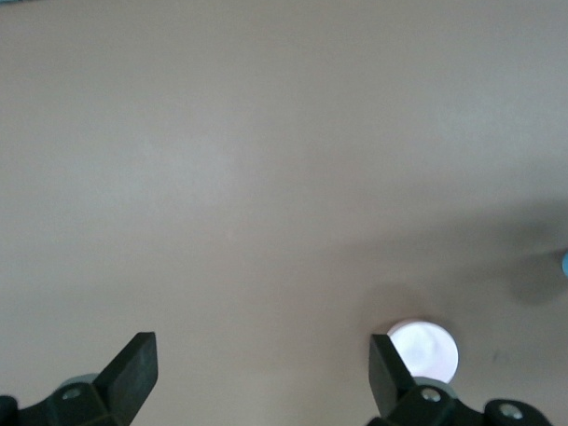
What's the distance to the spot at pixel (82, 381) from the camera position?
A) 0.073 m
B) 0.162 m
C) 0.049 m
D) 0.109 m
D) 0.109 m
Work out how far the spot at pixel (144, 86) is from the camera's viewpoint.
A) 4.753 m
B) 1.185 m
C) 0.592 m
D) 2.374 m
C) 0.592 m
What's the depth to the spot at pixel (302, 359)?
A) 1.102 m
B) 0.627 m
B) 0.627 m
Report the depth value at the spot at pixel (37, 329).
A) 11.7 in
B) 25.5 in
B) 25.5 in
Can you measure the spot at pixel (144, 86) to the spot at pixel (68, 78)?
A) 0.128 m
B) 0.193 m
A) 0.128 m
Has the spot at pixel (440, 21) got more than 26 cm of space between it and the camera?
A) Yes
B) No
A) Yes
